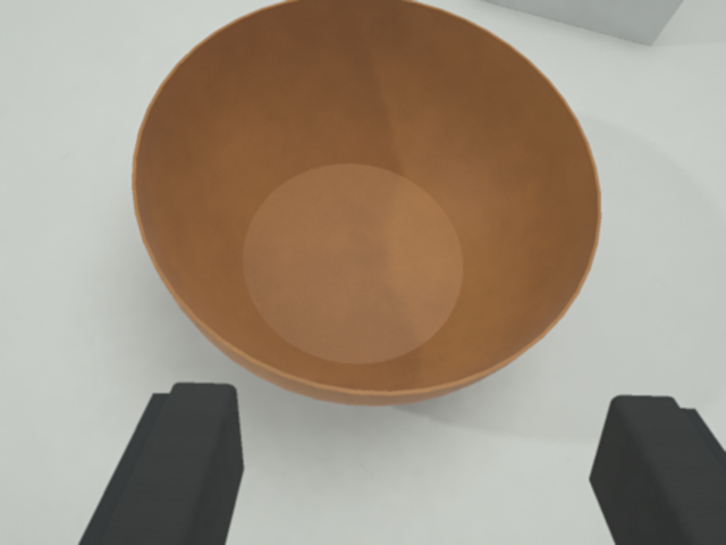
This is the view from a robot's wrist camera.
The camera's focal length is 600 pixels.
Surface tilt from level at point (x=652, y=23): 90 deg
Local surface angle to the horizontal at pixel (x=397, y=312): 0 deg
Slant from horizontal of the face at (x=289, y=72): 73 deg
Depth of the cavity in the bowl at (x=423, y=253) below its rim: 7.6 cm
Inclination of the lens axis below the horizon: 65 deg
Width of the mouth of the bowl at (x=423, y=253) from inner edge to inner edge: 16.1 cm
